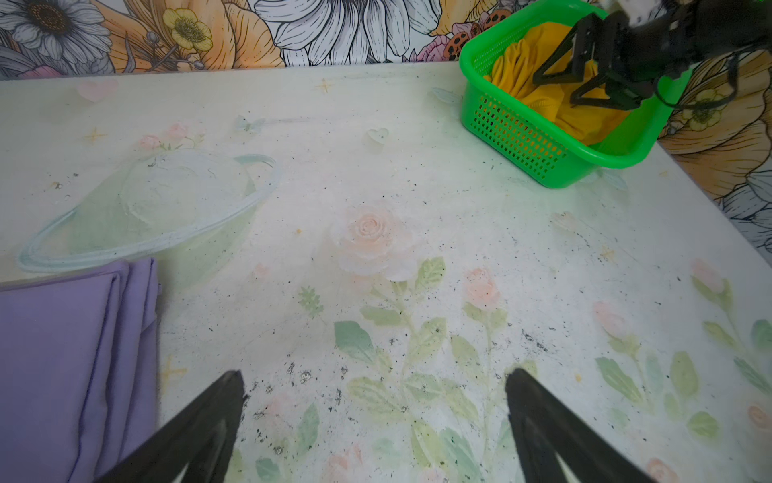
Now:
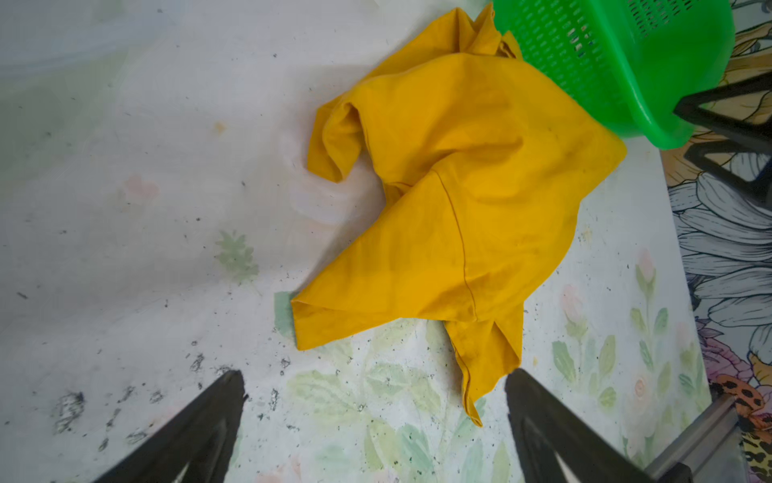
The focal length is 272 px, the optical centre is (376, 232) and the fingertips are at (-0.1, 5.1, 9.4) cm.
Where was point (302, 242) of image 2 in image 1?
[349, 288]
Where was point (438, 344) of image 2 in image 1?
[465, 358]
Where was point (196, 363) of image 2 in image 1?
[290, 368]
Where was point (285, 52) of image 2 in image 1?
[331, 184]
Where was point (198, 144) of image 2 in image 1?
[288, 242]
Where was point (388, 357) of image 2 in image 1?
[421, 368]
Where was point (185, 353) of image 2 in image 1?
[284, 362]
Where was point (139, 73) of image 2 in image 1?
[261, 214]
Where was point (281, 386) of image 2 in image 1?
[342, 387]
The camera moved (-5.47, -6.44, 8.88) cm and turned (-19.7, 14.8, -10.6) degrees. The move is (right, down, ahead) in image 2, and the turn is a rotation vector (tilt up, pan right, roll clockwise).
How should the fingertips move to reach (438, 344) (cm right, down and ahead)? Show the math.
Match in image 1: (465, 358)
Lens distortion: small
With the camera's turn undone = (465, 358) rotated by (19.7, -14.8, 10.6) degrees = (374, 260)
Parallax in y = 260 - 344 = -84 px
Pixels from centre = 260 - 232 = 28 px
Depth = (focal length * move down - pixels from centre * move ahead) / parallax = (272 * (-6.44) - 28 * 8.88) / (-84) = (-1751.68 - 248.64) / (-84) = -2000.32 / (-84) = 23.8 cm
Right of the camera ≈ 5.5 cm
Down from the camera ≈ 9.2 cm
Offset = (right, down, depth) - fingertips = (5.5, 9.2, 23.8) - (-0.1, 5.1, 9.4) = (5.6, 4.1, 14.4) cm
Between the fingers? no
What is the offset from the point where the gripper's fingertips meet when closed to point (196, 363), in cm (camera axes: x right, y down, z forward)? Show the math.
Match in image 1: (290, 368)
Lens distortion: small
With the camera's turn undone = (290, 368) rotated by (19.7, -14.8, 10.6) degrees = (200, 250)
Parallax in y = 250 - 363 = -113 px
Pixels from centre = 250 - 232 = 18 px
Depth = (focal length * move down - pixels from centre * move ahead) / parallax = (272 * (-6.44) - 18 * 8.88) / (-113) = (-1751.68 - 159.84) / (-113) = -1911.52 / (-113) = 16.9 cm
Right of the camera ≈ -11.2 cm
Down from the camera ≈ 7.6 cm
Offset = (right, down, depth) - fingertips = (-11.2, 7.6, 16.9) - (-0.1, 5.1, 9.4) = (-11.1, 2.5, 7.5) cm
Between the fingers? no
